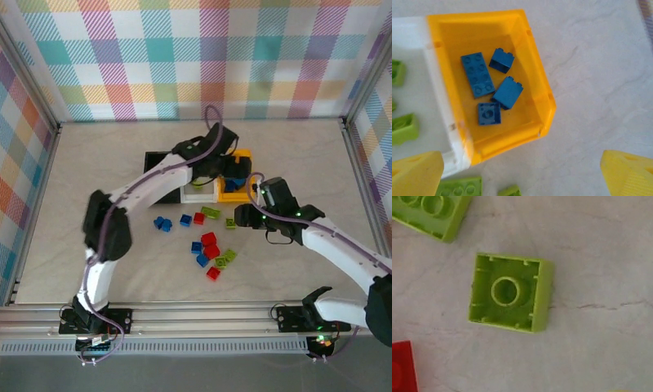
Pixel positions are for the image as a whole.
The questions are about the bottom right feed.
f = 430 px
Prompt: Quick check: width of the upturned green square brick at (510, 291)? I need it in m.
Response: 0.037

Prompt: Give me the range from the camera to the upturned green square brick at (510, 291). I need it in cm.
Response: 19.4

